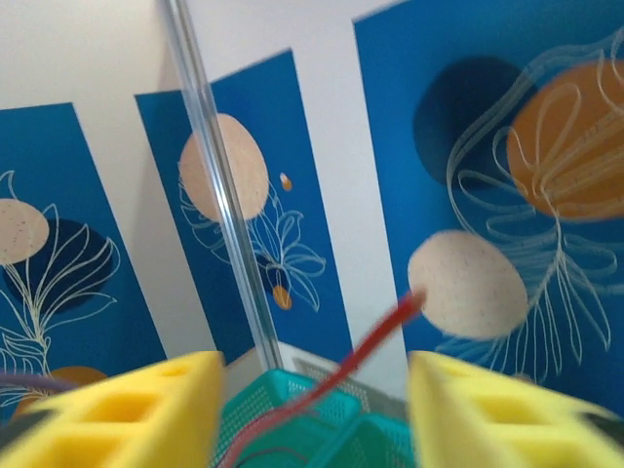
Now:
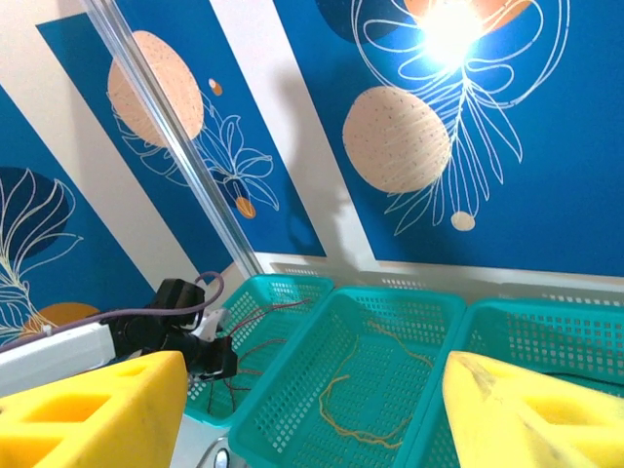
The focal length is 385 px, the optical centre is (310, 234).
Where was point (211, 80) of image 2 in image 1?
[283, 175]
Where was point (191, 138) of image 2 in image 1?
[245, 219]
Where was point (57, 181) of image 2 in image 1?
[108, 240]
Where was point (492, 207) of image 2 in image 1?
[562, 382]
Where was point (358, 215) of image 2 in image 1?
[404, 342]
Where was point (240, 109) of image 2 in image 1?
[305, 209]
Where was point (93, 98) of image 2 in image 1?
[164, 166]
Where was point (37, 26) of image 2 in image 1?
[135, 96]
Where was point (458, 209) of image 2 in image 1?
[522, 370]
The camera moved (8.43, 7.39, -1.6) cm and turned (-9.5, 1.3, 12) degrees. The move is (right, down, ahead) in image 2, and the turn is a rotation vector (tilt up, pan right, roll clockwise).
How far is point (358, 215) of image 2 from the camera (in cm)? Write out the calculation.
Same point in image 1: (404, 342)
Lens distortion: small
Without the rotation = (404, 342) rotated by (9.5, -1.3, -12) degrees = (406, 256)
Disparity in x = 406 - 358 = 48 px
Pixels from centre = 406 - 310 = 96 px
Depth = (focal length × move right - pixels from centre × move ahead) / disparity = (385 × 8.43 - 96 × (-1.6)) / 48 = (3245.55 - (-153.6)) / 48 = 3399.15 / 48 = 70.8 cm
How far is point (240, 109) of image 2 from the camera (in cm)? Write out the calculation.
Same point in image 1: (305, 209)
Lens distortion: small
Without the rotation = (305, 209) rotated by (9.5, -1.3, -12) degrees = (284, 147)
Disparity in x = 284 - 240 = 44 px
Pixels from centre = 284 - 310 = -26 px
Depth = (focal length × move right - pixels from centre × move ahead) / disparity = (385 × 8.43 - (-26) × (-1.6)) / 44 = (3245.55 - 41.6) / 44 = 3203.95 / 44 = 72.8 cm
